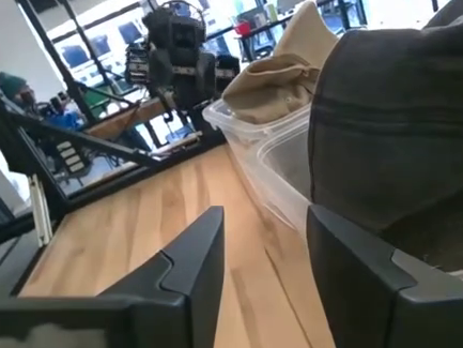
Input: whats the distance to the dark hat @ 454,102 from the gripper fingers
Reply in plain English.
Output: approx 0.095 m
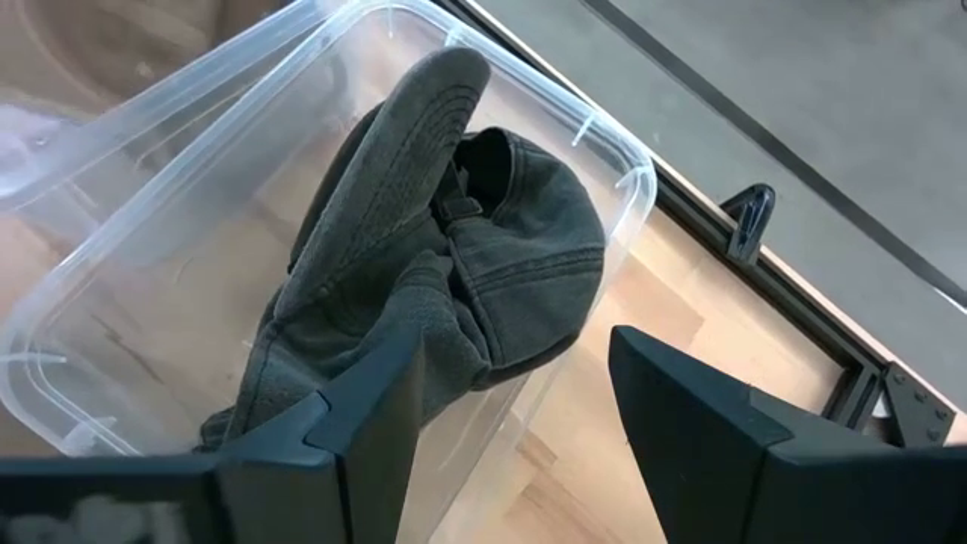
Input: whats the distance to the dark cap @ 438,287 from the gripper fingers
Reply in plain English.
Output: approx 0.065 m
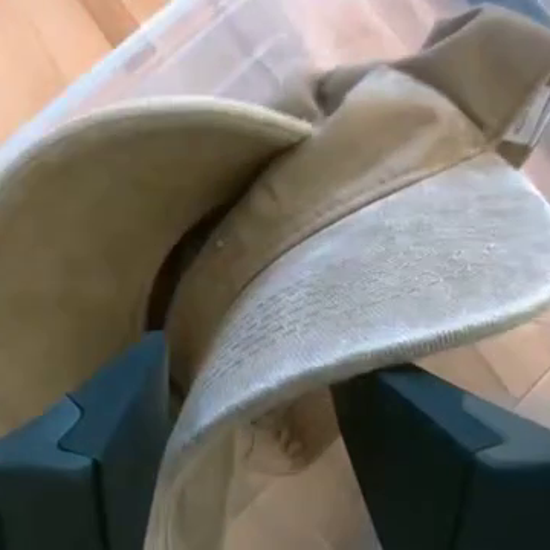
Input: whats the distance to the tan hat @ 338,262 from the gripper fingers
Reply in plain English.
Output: approx 0.027 m
